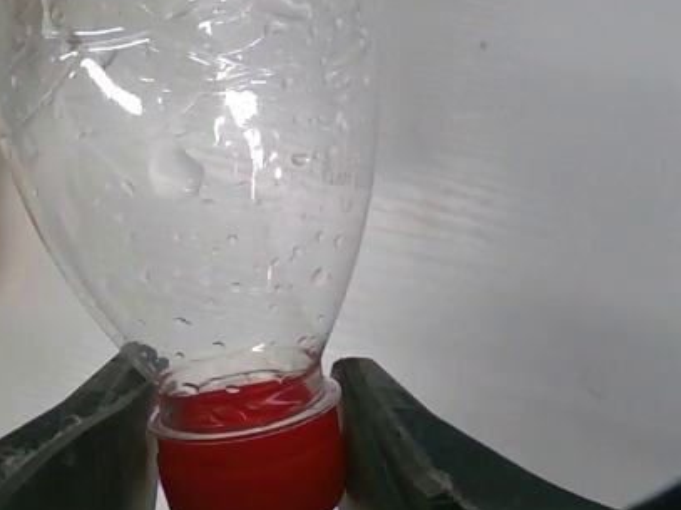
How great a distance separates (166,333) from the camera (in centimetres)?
9.1

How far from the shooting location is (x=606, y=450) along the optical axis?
25.4 centimetres

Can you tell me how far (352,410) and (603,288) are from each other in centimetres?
16.6

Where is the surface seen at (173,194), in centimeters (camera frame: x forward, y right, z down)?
(9.6, -2.3, -0.8)

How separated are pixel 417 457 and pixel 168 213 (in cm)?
4.5

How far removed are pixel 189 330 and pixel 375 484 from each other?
1.24 inches

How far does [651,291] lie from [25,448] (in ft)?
0.72

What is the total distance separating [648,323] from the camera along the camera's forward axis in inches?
9.97

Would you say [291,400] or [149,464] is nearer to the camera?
[291,400]

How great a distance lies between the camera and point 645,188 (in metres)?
0.26

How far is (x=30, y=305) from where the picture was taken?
292mm

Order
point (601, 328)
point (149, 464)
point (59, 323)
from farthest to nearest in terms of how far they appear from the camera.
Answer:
point (59, 323) > point (601, 328) > point (149, 464)

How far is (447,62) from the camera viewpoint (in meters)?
0.27

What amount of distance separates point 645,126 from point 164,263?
0.686 ft

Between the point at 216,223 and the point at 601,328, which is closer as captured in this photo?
the point at 216,223

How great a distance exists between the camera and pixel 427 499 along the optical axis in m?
0.07

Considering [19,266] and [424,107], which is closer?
[424,107]

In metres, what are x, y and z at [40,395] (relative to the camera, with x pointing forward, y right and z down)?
(0.290, -0.126, 0.059)

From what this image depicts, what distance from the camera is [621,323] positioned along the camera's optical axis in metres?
0.26

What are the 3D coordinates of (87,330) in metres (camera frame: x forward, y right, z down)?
(0.287, -0.104, 0.031)

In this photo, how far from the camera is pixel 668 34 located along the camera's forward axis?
255mm

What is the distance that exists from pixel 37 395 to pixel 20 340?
0.080 feet

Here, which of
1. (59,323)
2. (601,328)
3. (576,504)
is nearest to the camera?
(576,504)
